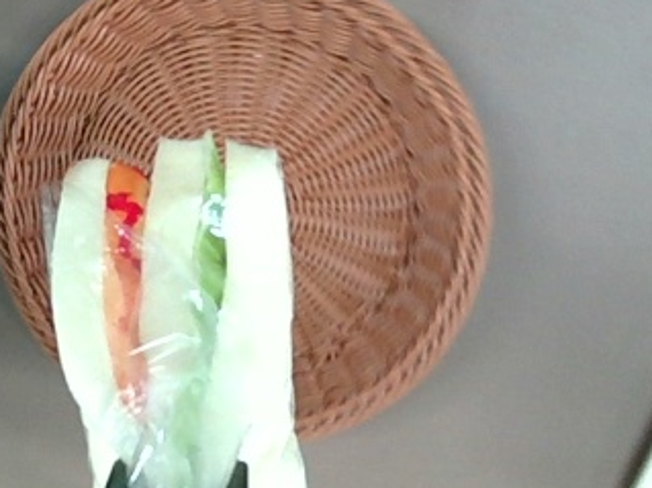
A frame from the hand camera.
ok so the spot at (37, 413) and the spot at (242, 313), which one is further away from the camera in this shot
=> The spot at (37, 413) is farther.
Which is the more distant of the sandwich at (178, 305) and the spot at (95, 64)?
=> I think the spot at (95, 64).
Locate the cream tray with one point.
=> This image doesn't seem to have a cream tray in it.
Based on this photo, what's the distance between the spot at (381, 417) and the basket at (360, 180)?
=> I get 170 millimeters.
